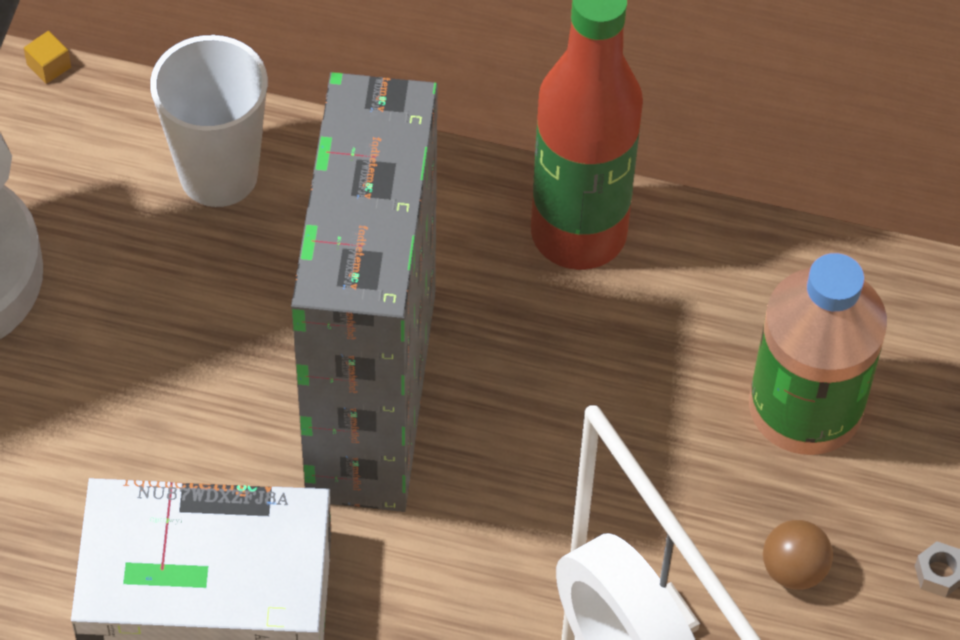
From the viewpoint of this photo, the nut at <934, 580> is 1.63m away.
The distance separating the box at <202, 562> and the cup at <212, 98> is roughly 0.32m.
Measured from the camera, the box at <202, 562> is 1.58m away.
The cup at <212, 98> sits 1.75m from the camera.
The camera's distance to the cube at <47, 57> comes out to 1.80m.
Between the cube at <47, 57> and the point at <801, 275>, the distance is 0.51m.
From the camera's viewpoint, the farther of the point at <856, 208> and the point at <857, 288> is the point at <856, 208>.
